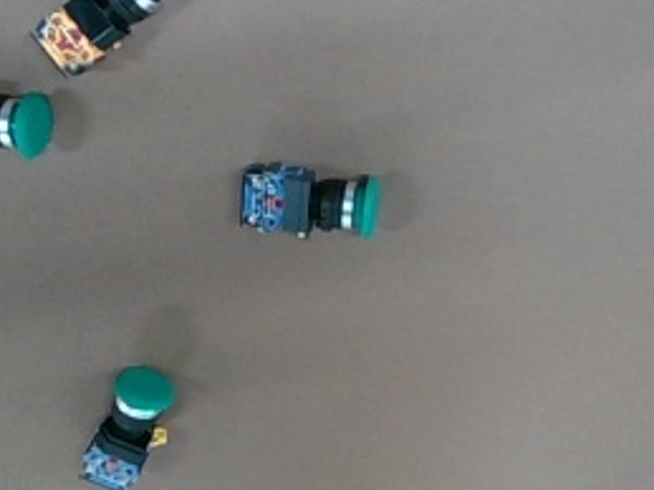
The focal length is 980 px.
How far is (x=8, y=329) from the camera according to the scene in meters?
0.649

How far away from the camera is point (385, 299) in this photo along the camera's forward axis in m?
0.618

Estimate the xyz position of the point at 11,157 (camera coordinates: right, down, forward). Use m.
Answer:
(-0.188, -0.053, 0.608)

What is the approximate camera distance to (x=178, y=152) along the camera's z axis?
597 millimetres

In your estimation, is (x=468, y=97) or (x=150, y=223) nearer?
(x=468, y=97)

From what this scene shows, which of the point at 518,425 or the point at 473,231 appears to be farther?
the point at 518,425

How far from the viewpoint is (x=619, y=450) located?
640 mm

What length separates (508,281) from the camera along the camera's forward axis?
606 mm

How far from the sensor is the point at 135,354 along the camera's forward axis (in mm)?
647

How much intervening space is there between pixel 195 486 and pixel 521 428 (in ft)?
0.731

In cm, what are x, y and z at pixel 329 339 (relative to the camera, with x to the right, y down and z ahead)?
(0.3, 6.0, 63.1)

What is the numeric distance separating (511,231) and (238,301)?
0.580 feet

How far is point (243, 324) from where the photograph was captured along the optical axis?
2.075ft

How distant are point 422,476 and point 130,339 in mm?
213

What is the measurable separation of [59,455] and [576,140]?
1.309 feet

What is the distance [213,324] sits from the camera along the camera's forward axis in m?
0.634

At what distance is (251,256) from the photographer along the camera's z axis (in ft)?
2.022

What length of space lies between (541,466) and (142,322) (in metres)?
0.278

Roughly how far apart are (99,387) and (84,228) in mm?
110

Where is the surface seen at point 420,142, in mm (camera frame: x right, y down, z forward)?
(57, -61, 581)
